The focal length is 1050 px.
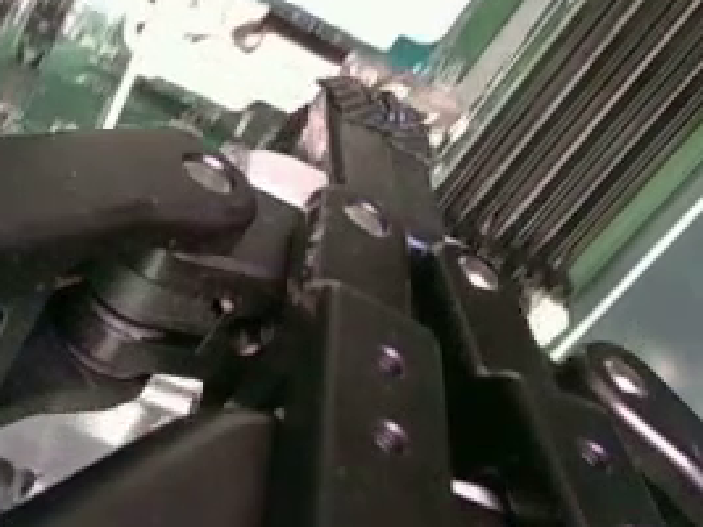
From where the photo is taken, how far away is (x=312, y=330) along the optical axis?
94mm

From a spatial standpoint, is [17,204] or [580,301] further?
[580,301]

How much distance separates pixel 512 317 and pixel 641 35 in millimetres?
108

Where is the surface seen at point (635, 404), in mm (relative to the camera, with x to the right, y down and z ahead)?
(31, 15, 117)

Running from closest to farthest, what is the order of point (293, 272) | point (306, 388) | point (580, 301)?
point (306, 388), point (293, 272), point (580, 301)

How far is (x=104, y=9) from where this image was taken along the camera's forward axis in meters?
0.202

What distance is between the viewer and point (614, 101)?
221 mm

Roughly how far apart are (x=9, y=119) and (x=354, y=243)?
5.04 inches

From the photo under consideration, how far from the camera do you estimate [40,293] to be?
10.1 cm

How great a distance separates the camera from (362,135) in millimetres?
147

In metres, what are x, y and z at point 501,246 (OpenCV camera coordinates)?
(0.033, -0.004, 0.238)

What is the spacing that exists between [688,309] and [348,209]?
12.3 cm

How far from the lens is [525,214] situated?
236 mm

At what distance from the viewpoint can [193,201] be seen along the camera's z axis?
0.349ft

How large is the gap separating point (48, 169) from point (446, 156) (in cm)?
14.1

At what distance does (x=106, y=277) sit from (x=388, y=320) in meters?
0.028

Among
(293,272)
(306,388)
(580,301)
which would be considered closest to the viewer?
(306,388)

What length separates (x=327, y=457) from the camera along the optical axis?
77mm

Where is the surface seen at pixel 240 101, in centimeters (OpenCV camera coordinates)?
(-2.3, -3.4, 21.7)

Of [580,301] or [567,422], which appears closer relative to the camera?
[567,422]

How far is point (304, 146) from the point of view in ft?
0.490

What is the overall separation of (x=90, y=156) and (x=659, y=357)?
15.5cm

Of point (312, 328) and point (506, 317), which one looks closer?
point (312, 328)
